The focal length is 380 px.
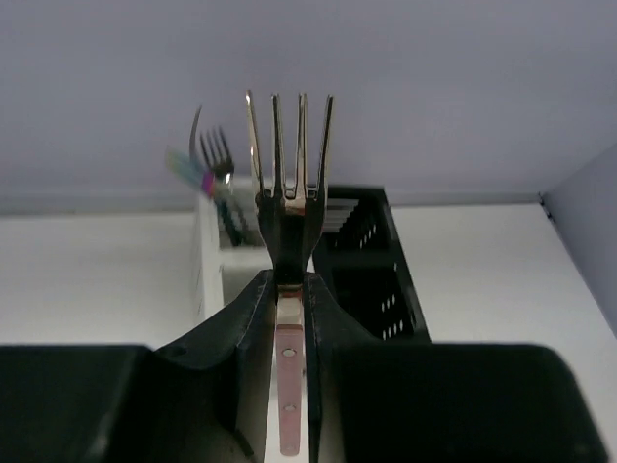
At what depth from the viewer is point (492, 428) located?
0.098 ft

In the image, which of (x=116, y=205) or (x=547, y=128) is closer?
(x=116, y=205)

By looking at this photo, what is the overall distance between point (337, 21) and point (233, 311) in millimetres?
336

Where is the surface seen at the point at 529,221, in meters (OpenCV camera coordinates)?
(0.411, -0.019, 0.708)

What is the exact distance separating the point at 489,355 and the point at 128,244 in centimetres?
49.8

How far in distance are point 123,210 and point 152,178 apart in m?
0.06

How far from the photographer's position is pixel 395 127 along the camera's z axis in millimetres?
503

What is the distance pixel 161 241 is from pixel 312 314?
430 mm

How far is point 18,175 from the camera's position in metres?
0.43

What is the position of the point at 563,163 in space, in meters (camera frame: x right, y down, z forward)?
(0.456, -0.121, 0.680)

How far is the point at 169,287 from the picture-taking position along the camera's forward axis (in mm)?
458

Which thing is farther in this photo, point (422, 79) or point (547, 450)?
point (422, 79)

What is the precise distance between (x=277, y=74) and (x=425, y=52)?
0.520 ft

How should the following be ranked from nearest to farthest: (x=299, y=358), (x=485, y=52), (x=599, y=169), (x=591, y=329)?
(x=299, y=358) → (x=485, y=52) → (x=591, y=329) → (x=599, y=169)

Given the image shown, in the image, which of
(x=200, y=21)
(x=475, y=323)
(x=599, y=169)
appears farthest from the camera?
(x=599, y=169)

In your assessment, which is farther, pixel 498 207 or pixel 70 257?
pixel 498 207

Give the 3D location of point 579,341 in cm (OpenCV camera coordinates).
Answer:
(42.8, 17.4, 59.8)

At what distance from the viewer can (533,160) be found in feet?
2.13

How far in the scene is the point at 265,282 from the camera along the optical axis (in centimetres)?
12.7

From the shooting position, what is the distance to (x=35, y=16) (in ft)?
0.96

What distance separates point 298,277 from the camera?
13.5 cm

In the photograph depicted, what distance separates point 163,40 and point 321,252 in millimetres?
243

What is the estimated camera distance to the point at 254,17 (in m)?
0.33
